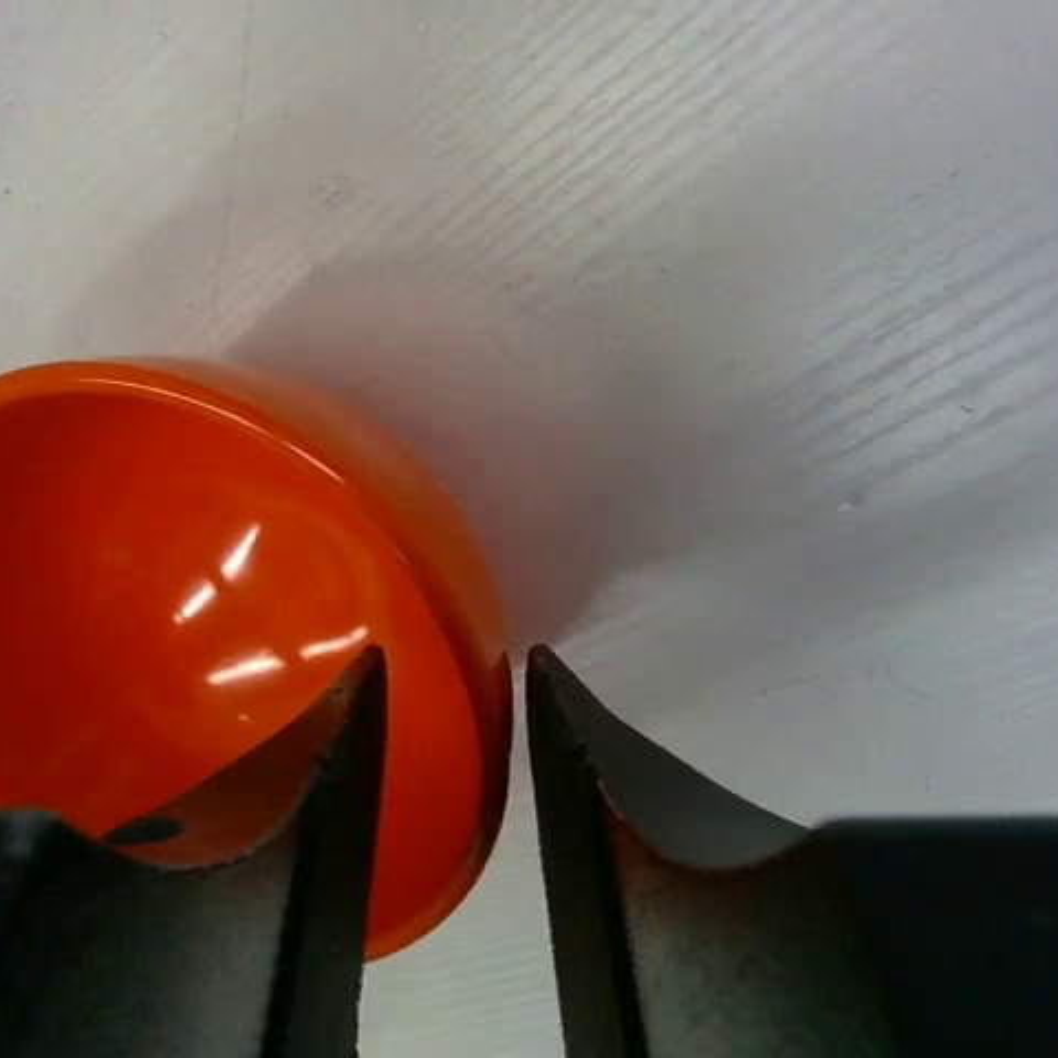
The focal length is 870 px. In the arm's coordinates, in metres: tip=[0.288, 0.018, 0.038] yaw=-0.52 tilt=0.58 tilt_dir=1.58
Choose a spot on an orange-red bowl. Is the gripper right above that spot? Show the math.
Orange-red bowl: at (133, 560)
Where the gripper would land: (506, 581)
Offset right in the image ≈ -0.072 m
Offset up in the image ≈ 0.004 m
Image right, in the arm's axes = (cos(yaw), sin(yaw)) = (cos(-0.52), sin(-0.52)) = (0.868, -0.497)
Image up, in the arm's axes = (-sin(yaw), cos(yaw)) = (0.497, 0.868)
Move = offset right × image right + offset up × image up = -0.072 × (0.868, -0.497) + 0.004 × (0.497, 0.868) = (-0.061, 0.039) m
Target = tip + move = (0.288, 0.018) + (-0.061, 0.039) = (0.227, 0.057) m
Length of the move = √((-0.061)² + 0.039²) = 0.072 m
Lined up (within 0.02 m)? 0.072 ≥ 0.02, so no
